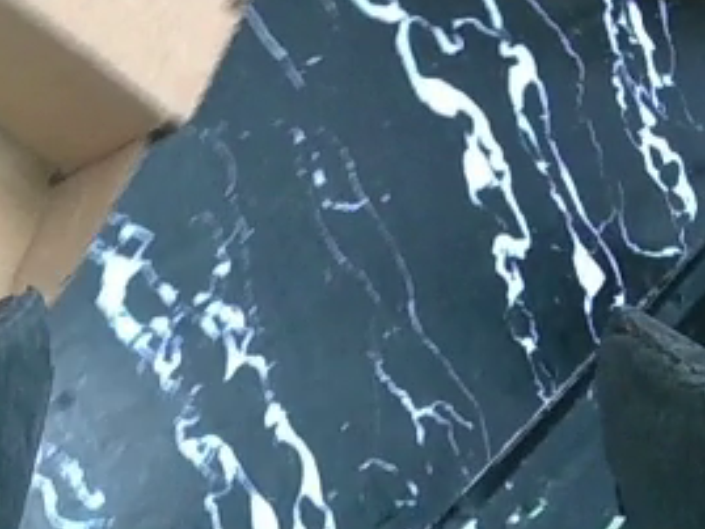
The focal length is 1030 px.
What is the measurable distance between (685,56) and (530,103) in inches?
4.61

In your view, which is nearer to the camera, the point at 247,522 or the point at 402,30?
the point at 247,522

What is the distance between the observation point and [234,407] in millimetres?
264

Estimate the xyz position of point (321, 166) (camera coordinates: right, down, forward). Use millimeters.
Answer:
(-9, -29, 297)

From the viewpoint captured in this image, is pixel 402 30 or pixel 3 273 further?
pixel 402 30

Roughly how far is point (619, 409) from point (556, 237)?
232 millimetres

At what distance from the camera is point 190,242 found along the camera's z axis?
0.263 m

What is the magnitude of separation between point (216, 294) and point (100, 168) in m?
0.058

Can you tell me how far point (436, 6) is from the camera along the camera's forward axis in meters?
0.343

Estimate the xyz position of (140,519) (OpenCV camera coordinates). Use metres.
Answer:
(-0.049, 0.059, 0.242)

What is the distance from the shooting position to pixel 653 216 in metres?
0.406

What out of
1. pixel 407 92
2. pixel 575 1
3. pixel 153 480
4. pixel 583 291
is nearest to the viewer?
pixel 153 480

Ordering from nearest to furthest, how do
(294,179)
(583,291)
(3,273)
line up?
1. (3,273)
2. (294,179)
3. (583,291)

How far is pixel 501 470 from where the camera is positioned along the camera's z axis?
12.87 inches

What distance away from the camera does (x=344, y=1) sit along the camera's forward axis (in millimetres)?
315

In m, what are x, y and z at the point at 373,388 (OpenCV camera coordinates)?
(0.006, 0.035, 0.296)

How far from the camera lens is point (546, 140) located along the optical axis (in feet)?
1.211

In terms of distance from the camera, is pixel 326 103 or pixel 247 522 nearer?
pixel 247 522

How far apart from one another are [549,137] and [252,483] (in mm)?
176

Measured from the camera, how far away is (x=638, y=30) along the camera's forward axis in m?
0.424

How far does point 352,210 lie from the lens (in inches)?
11.89

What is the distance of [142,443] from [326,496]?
0.057 meters

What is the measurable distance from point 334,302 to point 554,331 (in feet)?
0.318
